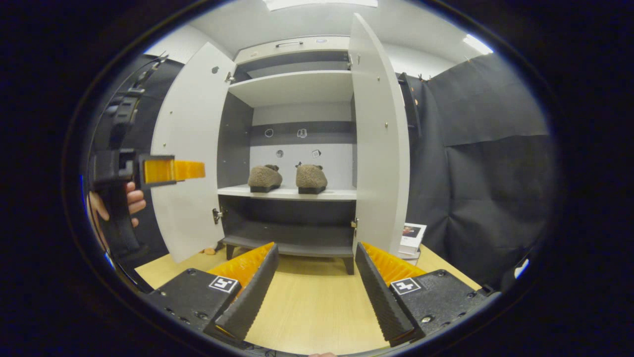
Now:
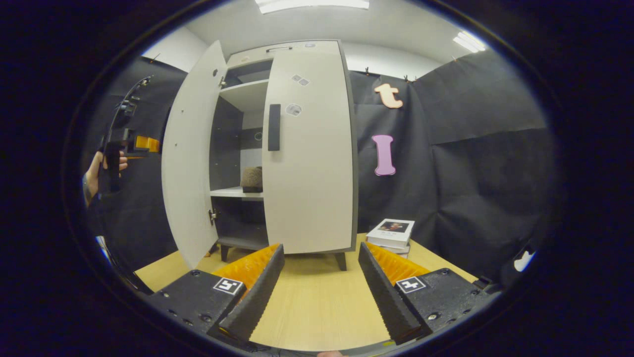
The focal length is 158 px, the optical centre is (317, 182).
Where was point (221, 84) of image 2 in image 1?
[229, 80]
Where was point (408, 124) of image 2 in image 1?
[422, 124]
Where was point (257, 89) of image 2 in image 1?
[267, 84]
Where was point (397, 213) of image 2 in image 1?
[410, 216]
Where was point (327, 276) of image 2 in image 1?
[333, 280]
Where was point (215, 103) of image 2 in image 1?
[224, 98]
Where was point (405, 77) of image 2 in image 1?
[419, 76]
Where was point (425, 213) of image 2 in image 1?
[437, 217]
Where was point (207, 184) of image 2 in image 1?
[214, 181]
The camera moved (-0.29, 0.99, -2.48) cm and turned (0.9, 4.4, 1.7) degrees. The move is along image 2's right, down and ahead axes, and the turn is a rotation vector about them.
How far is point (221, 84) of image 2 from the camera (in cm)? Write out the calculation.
Match in image 1: (229, 80)
Lens distortion: too large to triangulate
Estimated depth: about 41.7 cm
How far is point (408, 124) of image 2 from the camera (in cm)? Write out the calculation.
Match in image 1: (422, 124)
Lens distortion: too large to triangulate
Estimated depth: about 92.2 cm
